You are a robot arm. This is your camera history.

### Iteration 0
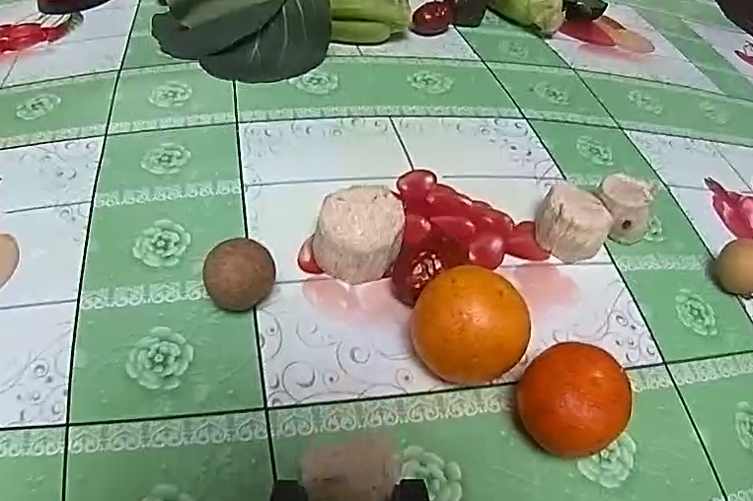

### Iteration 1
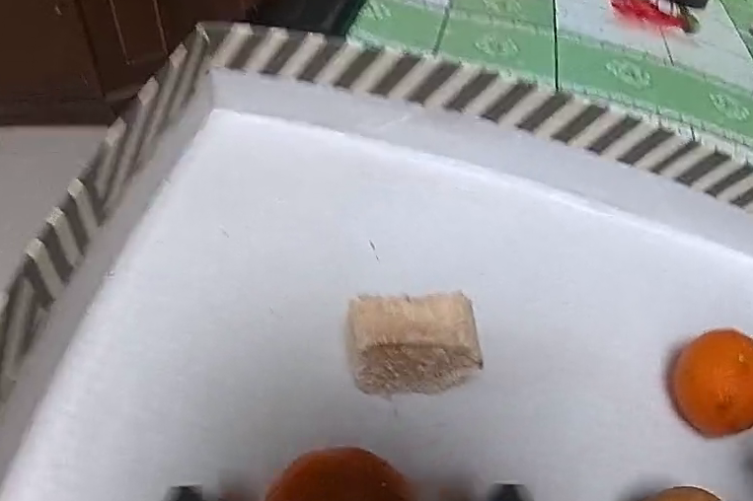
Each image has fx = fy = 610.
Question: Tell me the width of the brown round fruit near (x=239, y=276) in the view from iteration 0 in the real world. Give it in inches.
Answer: 0.9 inches.

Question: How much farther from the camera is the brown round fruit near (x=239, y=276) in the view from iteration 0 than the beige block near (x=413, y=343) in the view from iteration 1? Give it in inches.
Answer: 1.4 inches.

